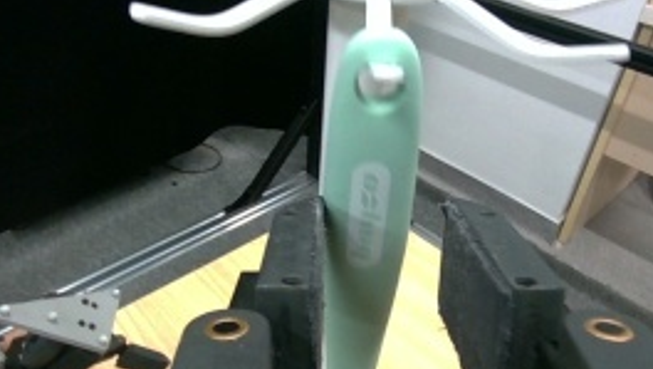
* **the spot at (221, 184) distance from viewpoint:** 181 centimetres.
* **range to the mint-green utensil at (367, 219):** 11 centimetres.
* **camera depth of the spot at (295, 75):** 187 centimetres.
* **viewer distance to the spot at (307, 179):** 181 centimetres.
